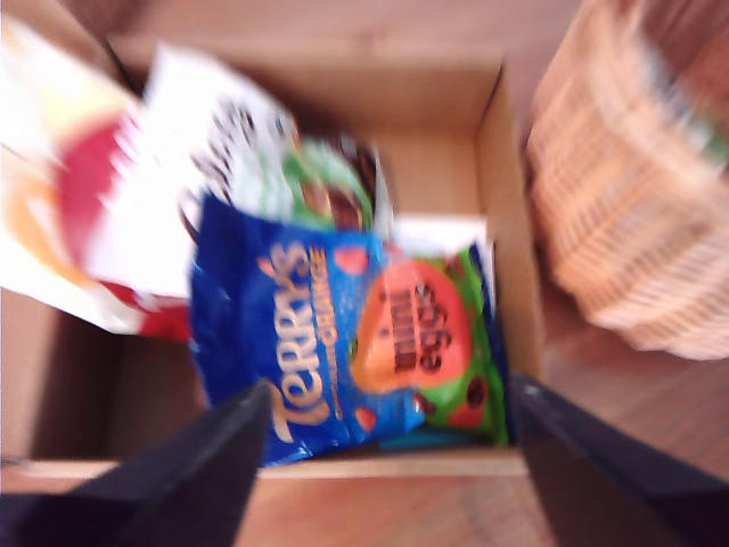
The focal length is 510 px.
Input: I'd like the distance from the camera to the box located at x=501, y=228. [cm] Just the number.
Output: 26.7
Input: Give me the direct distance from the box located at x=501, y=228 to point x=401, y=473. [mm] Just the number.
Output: 135
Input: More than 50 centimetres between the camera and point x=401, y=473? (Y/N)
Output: N
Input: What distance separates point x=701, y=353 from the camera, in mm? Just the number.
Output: 244
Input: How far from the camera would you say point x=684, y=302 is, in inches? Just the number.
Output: 8.5
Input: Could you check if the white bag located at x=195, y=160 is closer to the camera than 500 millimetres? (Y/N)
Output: Y
